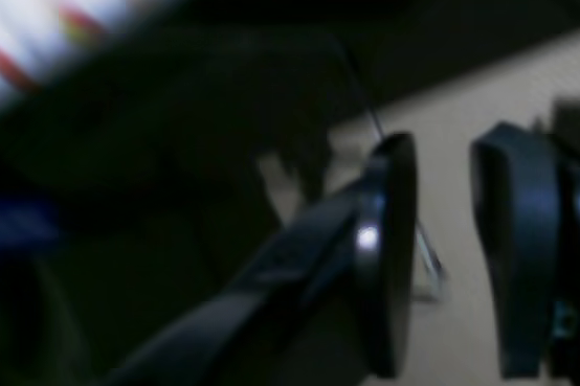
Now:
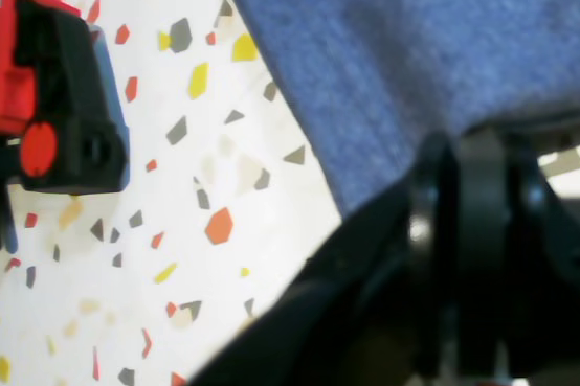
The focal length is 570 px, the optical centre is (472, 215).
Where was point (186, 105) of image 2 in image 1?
out of view
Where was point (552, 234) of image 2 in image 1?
on the gripper
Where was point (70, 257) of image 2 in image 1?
out of view
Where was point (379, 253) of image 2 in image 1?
on the gripper
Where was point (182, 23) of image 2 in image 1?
out of view
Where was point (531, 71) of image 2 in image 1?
out of view
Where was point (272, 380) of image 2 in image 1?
on the gripper
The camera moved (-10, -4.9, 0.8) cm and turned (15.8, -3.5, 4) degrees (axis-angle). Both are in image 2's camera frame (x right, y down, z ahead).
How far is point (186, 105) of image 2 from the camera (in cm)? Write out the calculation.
Match in image 1: out of view, so can't triangulate
Estimated depth ≈ 22.8 cm
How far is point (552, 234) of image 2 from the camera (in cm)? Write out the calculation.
Match in image 1: it moves with the camera, so can't triangulate
Estimated depth ≈ 9.2 cm
